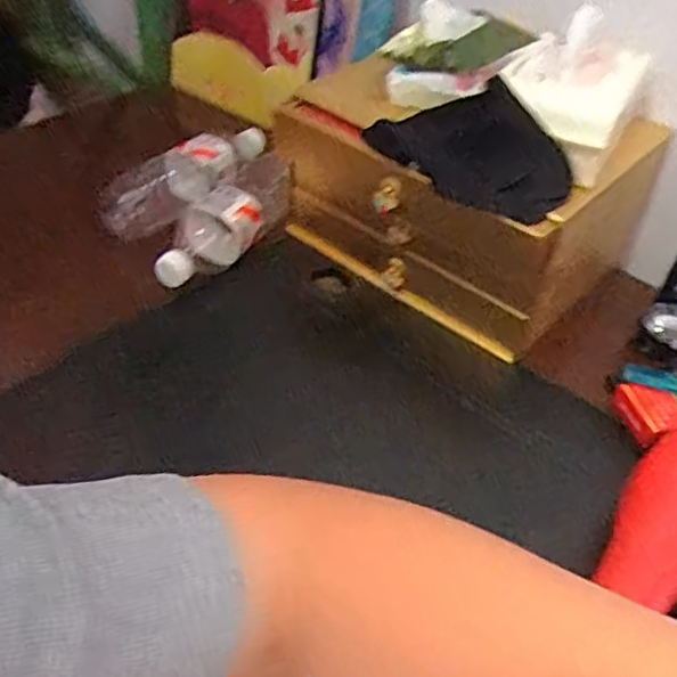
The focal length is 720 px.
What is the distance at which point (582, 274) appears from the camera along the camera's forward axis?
737 mm

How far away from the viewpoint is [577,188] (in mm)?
605

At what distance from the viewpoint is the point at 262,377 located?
73.8 cm

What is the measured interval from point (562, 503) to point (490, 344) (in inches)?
6.42

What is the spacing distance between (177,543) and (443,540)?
109mm

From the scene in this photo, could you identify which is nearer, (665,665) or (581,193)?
(665,665)

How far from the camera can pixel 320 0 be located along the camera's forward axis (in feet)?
2.968

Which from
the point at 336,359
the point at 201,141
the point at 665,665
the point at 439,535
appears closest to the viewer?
the point at 665,665

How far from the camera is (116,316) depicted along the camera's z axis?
72.3 cm

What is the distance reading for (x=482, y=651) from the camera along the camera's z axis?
0.275m

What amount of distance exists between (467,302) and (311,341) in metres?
0.164

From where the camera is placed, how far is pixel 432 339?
74.0cm

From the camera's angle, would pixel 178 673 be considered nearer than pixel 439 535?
Yes

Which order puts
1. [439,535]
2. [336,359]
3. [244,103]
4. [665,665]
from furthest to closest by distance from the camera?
1. [244,103]
2. [336,359]
3. [439,535]
4. [665,665]

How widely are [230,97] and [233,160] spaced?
0.259 m

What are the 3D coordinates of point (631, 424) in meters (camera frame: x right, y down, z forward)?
(0.259, 0.076, 0.638)

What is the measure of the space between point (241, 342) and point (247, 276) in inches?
3.00

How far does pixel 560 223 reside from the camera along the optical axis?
1.921 feet

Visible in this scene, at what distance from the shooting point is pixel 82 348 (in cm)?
71.7

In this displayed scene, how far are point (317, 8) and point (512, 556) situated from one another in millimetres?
796

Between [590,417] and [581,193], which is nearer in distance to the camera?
[581,193]

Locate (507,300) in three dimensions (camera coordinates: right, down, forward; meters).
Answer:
(0.157, -0.035, 0.671)

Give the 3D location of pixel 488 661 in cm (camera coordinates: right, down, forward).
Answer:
(5.7, 12.3, 27.4)
